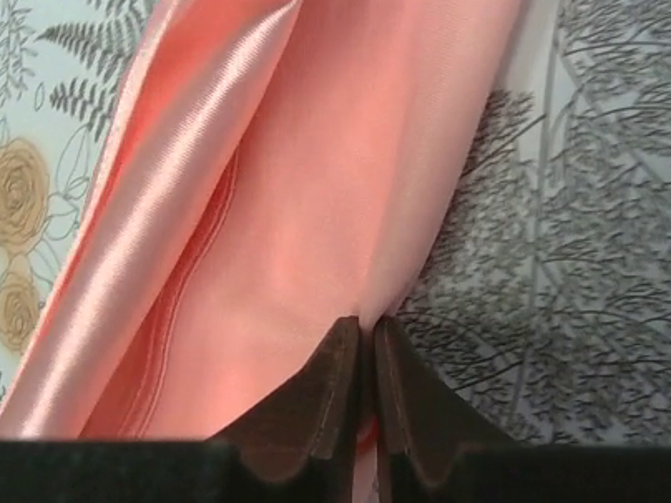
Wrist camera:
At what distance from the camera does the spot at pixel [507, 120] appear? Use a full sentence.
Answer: The distance between the lens and the spot at pixel [507, 120] is 13.7 centimetres.
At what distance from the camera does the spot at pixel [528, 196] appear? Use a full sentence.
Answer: The distance between the lens and the spot at pixel [528, 196] is 13.5 centimetres.
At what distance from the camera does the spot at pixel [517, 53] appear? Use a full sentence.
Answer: The distance between the lens and the spot at pixel [517, 53] is 13.6 centimetres.
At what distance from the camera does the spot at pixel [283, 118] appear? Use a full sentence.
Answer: The distance between the lens and the spot at pixel [283, 118] is 16.1 centimetres.
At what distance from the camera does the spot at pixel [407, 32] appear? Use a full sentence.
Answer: The distance between the lens and the spot at pixel [407, 32] is 14.5 centimetres.
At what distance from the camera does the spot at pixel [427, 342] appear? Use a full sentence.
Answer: The distance between the lens and the spot at pixel [427, 342] is 14.8 centimetres.
